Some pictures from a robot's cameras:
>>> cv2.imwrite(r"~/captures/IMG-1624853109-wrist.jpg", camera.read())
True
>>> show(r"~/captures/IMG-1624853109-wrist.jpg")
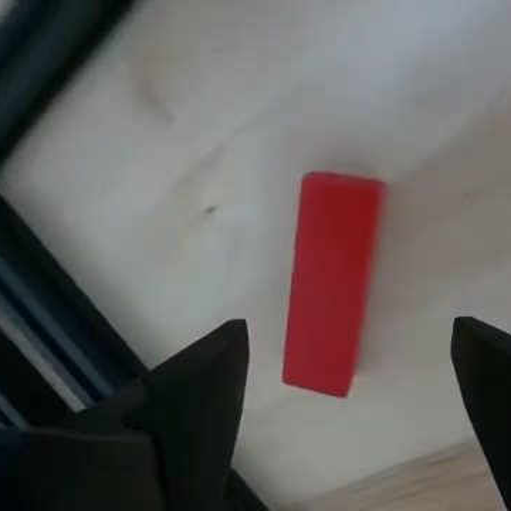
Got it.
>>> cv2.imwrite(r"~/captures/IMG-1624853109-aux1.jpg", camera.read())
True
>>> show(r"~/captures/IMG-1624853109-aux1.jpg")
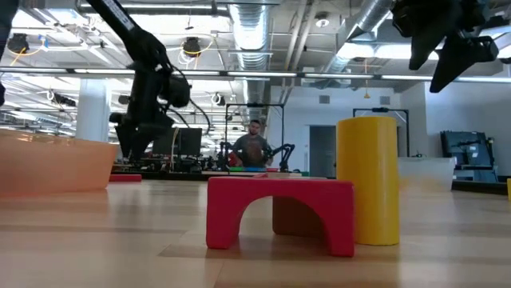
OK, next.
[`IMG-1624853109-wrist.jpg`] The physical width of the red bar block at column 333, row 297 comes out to 1.0 inches.
